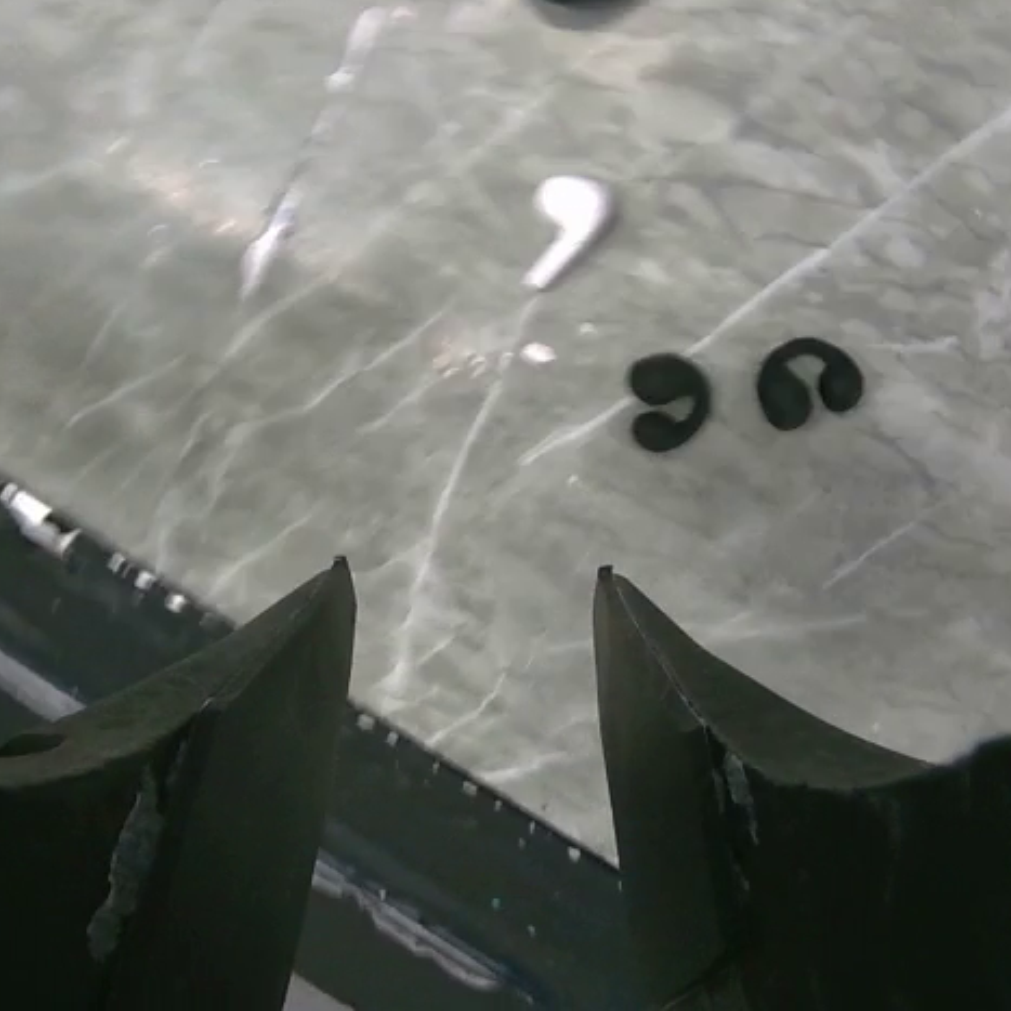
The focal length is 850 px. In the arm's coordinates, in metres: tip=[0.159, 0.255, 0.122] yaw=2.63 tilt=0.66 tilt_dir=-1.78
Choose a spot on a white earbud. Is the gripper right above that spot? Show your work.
White earbud: pixel (579, 204)
Where the gripper would land: (571, 463)
Offset right in the picture ≈ 0.002 m
Offset up in the picture ≈ 0.072 m
Picture right, in the arm's axes = (cos(yaw), sin(yaw)) = (cos(2.63), sin(2.63)) = (-0.872, 0.490)
Picture up, in the arm's axes = (-sin(yaw), cos(yaw)) = (-0.490, -0.872)
Move = offset right * picture right + offset up * picture up = 0.002 * (-0.872, 0.490) + 0.072 * (-0.490, -0.872) = (-0.037, -0.062) m
Target = tip + move = (0.159, 0.255) + (-0.037, -0.062) = (0.122, 0.193) m
Length of the move = sqrt((-0.037)^2 + (-0.062)^2) = 0.072 m
Lined up (within 0.02 m)? 0.072 >= 0.02, so no
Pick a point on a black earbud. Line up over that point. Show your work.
Black earbud: pixel (784, 399)
Where the gripper would land: (571, 463)
Offset right in the picture ≈ 0.058 m
Offset up in the picture ≈ 0.022 m
Picture right, in the arm's axes = (cos(yaw), sin(yaw)) = (cos(2.63), sin(2.63)) = (-0.872, 0.490)
Picture up, in the arm's axes = (-sin(yaw), cos(yaw)) = (-0.490, -0.872)
Move = offset right * picture right + offset up * picture up = 0.058 * (-0.872, 0.490) + 0.022 * (-0.490, -0.872) = (-0.061, 0.009) m
Target = tip + move = (0.159, 0.255) + (-0.061, 0.009) = (0.098, 0.264) m
Length of the move = sqrt((-0.061)^2 + 0.009^2) = 0.062 m
Already lined up (within 0.02 m)? 0.062 >= 0.02, so no
